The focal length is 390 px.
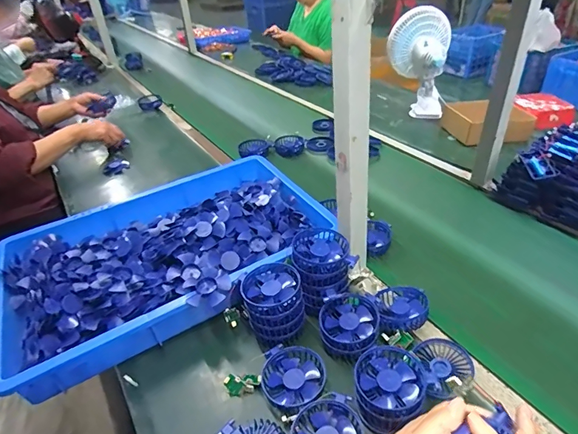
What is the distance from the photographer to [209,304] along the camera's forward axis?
61.4cm

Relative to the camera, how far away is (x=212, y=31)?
2415 millimetres

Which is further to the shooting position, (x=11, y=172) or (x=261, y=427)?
(x=11, y=172)

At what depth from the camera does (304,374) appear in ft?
1.828

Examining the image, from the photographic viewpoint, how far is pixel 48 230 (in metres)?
0.839

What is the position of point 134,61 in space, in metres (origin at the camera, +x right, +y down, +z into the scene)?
(-0.698, -0.705, 1.819)

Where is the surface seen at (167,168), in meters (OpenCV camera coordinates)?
(-0.423, -0.171, 1.394)

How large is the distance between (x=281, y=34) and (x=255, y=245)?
1.616 m

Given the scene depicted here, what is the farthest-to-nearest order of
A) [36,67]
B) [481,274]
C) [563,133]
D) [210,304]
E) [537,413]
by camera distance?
[36,67]
[563,133]
[481,274]
[210,304]
[537,413]

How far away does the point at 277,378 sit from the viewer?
0.563 m

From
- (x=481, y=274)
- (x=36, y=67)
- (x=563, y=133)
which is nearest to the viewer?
(x=481, y=274)

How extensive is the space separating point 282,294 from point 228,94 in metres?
1.554

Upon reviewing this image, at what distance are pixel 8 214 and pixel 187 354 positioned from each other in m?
1.015

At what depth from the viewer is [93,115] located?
4.559 ft

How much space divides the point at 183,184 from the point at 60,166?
0.557 meters

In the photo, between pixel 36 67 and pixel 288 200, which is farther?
pixel 36 67

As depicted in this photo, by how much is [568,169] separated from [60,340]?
99.4cm

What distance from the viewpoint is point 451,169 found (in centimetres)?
102.3

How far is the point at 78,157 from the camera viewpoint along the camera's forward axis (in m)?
1.225

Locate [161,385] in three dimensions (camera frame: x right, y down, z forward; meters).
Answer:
(-0.195, 0.259, 0.614)

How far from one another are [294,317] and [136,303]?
0.827ft

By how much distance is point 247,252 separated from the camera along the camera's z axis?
68.2cm

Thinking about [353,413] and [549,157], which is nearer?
[353,413]
